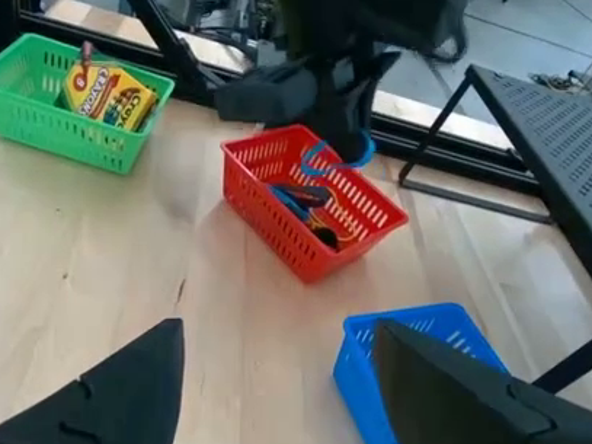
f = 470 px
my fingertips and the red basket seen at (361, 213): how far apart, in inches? 14.7
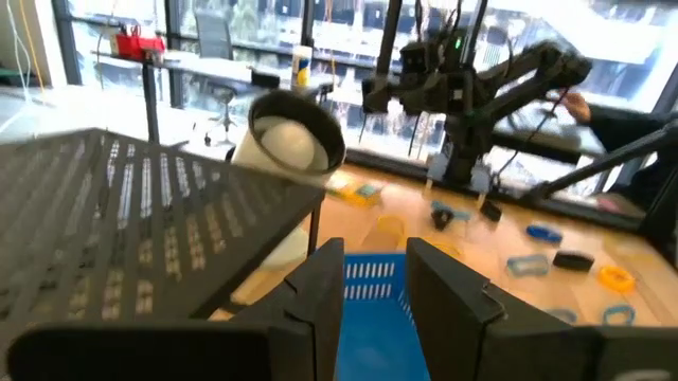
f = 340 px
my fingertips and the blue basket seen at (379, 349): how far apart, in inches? 9.6
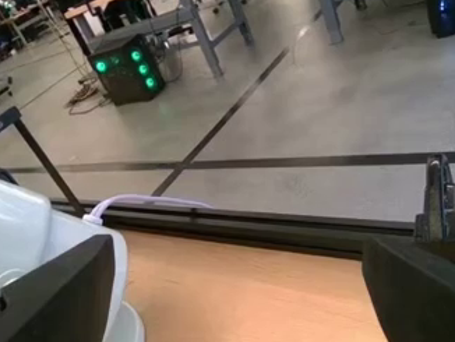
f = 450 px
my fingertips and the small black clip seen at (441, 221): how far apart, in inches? 7.8
